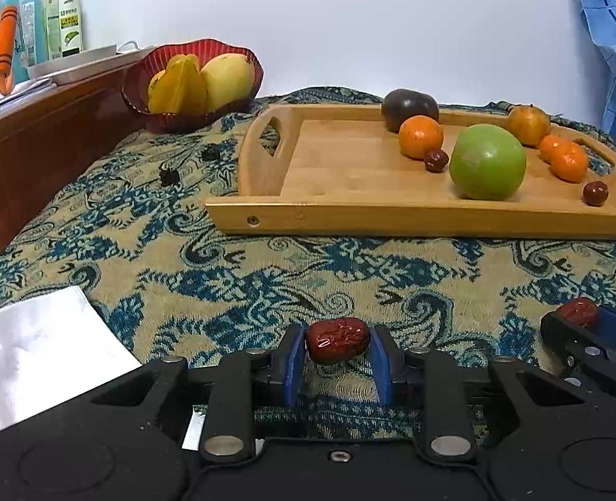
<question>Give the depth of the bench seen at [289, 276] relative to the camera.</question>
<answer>Approximately 22.9 cm</answer>
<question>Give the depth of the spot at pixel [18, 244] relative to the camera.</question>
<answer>Approximately 29.6 cm</answer>
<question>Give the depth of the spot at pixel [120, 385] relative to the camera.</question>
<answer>Approximately 8.1 cm</answer>
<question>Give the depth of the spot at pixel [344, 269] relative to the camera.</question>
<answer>Approximately 23.1 cm</answer>
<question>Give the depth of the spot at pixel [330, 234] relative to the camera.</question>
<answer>Approximately 25.7 cm</answer>
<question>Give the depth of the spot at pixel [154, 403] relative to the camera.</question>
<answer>Approximately 7.3 cm</answer>
